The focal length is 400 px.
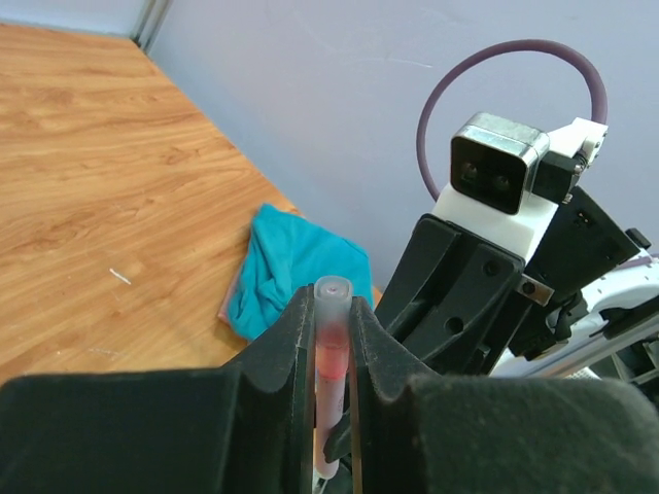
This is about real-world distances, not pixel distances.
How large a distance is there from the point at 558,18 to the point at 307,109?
41.9 centimetres

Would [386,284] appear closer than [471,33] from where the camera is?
No

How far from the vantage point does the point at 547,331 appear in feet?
0.995

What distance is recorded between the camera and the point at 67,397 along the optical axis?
0.109ft

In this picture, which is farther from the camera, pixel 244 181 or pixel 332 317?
pixel 244 181

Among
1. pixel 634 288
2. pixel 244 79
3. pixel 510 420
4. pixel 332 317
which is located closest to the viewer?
pixel 510 420

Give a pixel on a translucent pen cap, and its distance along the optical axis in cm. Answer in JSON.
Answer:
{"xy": [332, 310], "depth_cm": 12.8}

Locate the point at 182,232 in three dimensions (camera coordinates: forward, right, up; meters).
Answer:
(0.529, -0.202, 0.025)

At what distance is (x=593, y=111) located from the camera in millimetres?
214

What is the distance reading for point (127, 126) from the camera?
0.591 meters

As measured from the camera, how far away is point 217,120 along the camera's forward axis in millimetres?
820

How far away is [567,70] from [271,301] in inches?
21.22

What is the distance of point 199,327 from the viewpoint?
45.3 centimetres

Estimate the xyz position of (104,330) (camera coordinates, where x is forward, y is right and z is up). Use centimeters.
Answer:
(38.1, -22.1, -7.7)

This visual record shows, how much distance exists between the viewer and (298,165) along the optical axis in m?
0.794

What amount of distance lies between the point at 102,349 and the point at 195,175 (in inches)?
12.90

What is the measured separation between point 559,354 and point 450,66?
539 millimetres

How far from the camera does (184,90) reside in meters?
0.823
